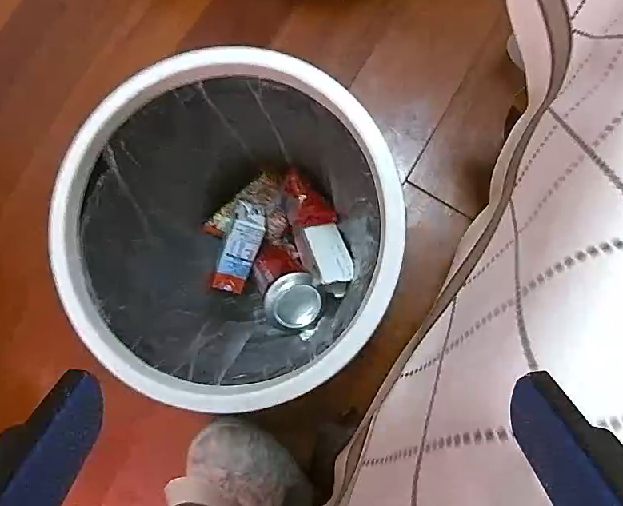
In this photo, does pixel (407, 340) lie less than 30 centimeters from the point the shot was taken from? No.
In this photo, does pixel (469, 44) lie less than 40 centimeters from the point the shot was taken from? No.
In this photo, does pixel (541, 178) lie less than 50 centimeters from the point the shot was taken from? Yes.
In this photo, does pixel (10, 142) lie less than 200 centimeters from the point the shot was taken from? Yes.
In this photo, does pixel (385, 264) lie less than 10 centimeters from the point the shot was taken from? No.
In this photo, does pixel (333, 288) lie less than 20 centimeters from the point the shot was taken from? No.
